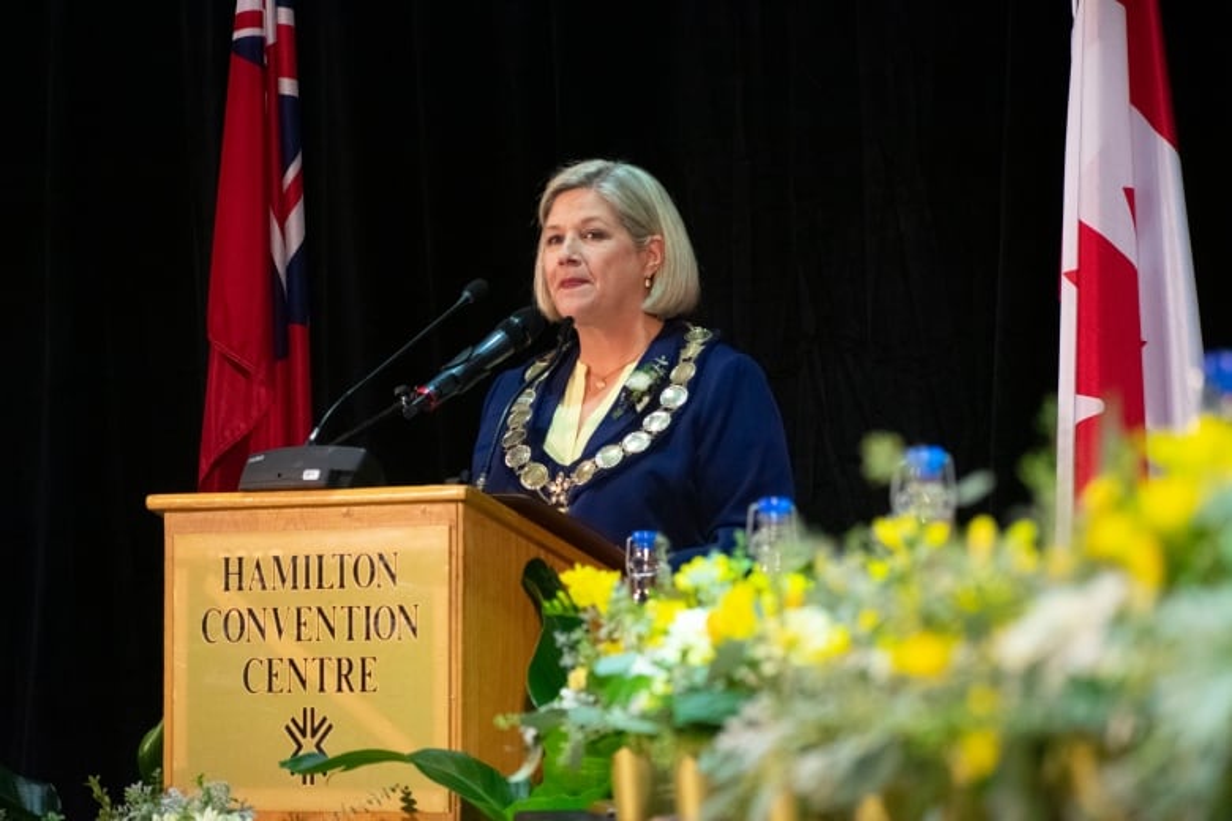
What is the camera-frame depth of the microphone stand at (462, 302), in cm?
588.5
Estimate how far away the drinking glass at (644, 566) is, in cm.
510.5
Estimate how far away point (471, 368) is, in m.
5.733
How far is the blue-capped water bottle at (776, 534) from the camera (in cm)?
451.4
